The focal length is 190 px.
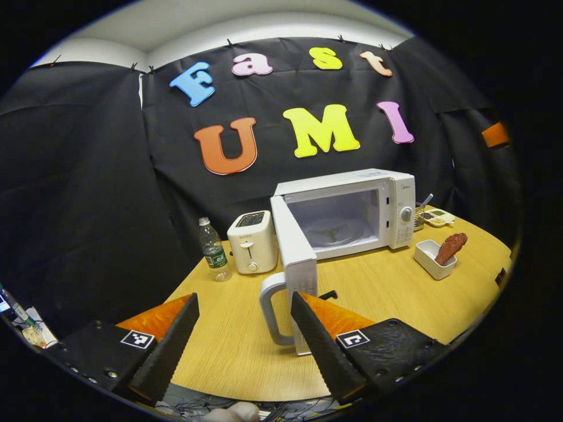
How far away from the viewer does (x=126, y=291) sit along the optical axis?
534 mm

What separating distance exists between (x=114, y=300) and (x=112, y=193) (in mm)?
540

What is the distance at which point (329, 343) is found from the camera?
7.0 cm

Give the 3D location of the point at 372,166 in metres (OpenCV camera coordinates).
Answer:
(0.464, -0.251, 0.844)

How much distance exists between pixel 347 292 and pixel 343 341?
35.3 centimetres

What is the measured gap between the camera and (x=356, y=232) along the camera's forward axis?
579 mm

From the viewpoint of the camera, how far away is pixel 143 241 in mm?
662

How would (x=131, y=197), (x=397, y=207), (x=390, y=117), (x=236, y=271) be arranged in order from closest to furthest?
(x=397, y=207), (x=236, y=271), (x=131, y=197), (x=390, y=117)

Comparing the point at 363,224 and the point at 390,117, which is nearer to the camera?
the point at 363,224

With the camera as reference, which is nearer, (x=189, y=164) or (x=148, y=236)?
(x=148, y=236)

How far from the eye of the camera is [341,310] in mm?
106

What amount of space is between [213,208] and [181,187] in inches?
7.69

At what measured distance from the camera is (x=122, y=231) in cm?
57.4

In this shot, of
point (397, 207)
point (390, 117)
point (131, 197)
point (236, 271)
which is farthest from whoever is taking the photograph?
point (390, 117)

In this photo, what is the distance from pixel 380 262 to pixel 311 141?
66.3cm

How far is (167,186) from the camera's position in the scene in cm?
79.0

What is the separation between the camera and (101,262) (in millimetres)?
459

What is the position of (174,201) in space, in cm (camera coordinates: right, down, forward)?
(-52.5, -5.3, 81.6)

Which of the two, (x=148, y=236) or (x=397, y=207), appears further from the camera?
(x=148, y=236)

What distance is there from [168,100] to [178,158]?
1.346 feet

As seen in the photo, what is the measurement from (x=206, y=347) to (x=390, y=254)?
53.2 cm

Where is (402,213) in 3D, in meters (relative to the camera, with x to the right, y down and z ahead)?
(0.330, 0.005, 0.433)

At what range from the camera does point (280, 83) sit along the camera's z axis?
29.40 inches
